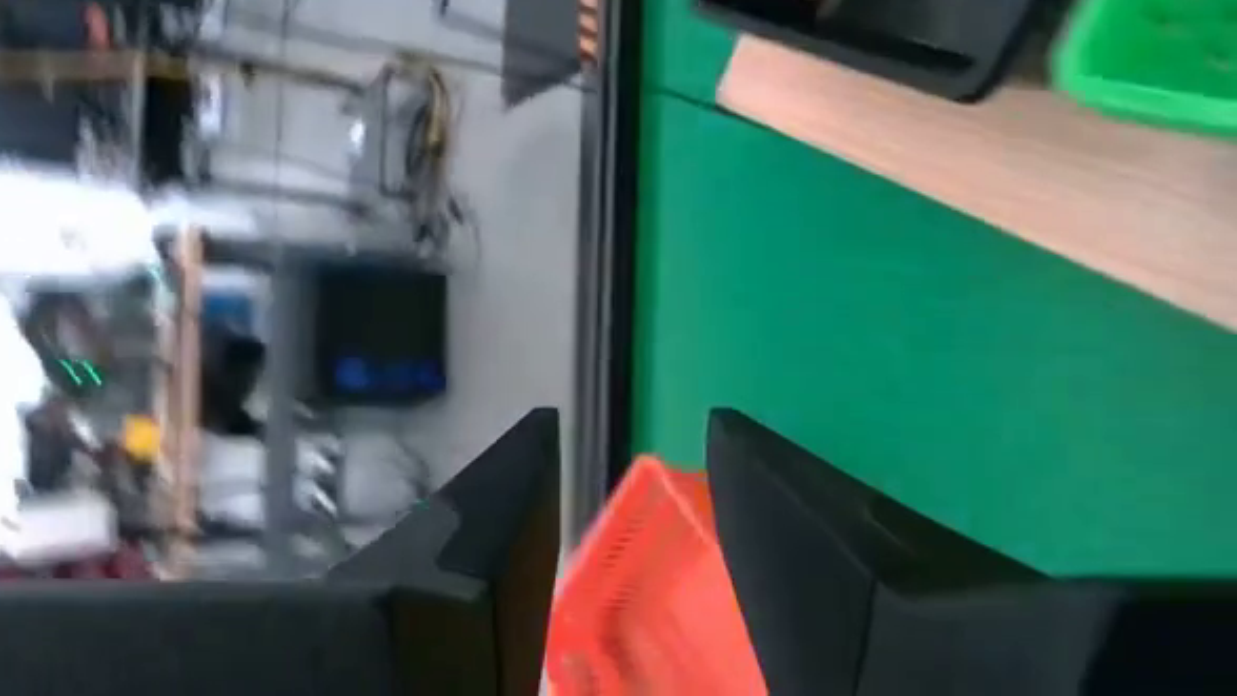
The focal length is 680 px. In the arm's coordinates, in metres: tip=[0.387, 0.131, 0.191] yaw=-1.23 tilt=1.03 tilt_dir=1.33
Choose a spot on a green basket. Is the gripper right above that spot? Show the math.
Green basket: at (1145, 53)
Going straight down, the gripper lands at: (1088, 431)
Error right in the picture ≈ 0.050 m
Error up in the picture ≈ 0.077 m
Picture right, in the arm's axes = (cos(yaw), sin(yaw)) = (cos(-1.23), sin(-1.23)) = (0.334, -0.942)
Picture up, in the arm's axes = (-sin(yaw), cos(yaw)) = (0.942, 0.334)
Move = error right * picture right + error up * picture up = 0.050 * (0.334, -0.942) + 0.077 * (0.942, 0.334) = (0.089, -0.021) m
Target = tip + move = (0.387, 0.131) + (0.089, -0.021) = (0.476, 0.110) m
Distance to move = sqrt(0.089^2 + (-0.021)^2) = 0.091 m
Lined up (within 0.02 m)? 0.091 >= 0.02, so no
